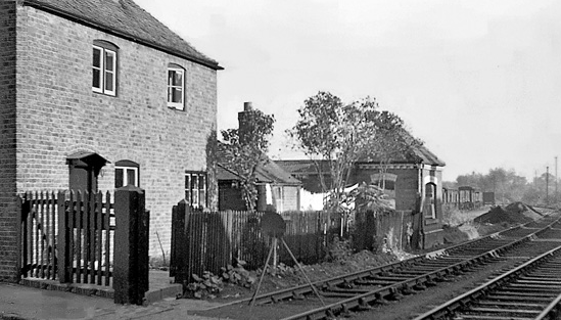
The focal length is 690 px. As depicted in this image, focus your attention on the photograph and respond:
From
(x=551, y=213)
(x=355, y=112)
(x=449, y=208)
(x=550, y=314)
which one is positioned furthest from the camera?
(x=551, y=213)

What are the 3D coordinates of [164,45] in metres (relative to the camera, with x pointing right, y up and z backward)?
(-3.00, 2.95, -17.82)

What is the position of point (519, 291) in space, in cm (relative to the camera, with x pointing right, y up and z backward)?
(468, -258, -1348)

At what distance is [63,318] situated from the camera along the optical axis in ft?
30.9

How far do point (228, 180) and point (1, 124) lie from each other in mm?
14236

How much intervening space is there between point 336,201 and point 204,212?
1408 cm

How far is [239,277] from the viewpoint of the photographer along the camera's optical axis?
42.3ft

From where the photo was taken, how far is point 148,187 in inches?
680

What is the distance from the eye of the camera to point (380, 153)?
32.9m

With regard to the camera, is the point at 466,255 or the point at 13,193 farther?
the point at 466,255

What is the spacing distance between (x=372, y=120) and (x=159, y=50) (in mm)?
12293

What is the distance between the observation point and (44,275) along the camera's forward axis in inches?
484

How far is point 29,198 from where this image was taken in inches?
498

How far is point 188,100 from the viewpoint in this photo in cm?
1898

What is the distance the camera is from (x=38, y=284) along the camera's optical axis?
1201 centimetres

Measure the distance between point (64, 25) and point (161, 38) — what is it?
4354 mm

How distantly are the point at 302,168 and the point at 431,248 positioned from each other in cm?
2430

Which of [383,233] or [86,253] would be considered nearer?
[86,253]

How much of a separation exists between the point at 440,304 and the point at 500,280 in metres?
3.38

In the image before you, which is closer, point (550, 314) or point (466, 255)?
point (550, 314)

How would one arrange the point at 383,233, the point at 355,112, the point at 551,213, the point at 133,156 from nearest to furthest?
the point at 133,156
the point at 383,233
the point at 355,112
the point at 551,213

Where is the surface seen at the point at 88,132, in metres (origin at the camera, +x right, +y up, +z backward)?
(-4.17, 0.60, -15.04)

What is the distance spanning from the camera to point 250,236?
45.9 feet
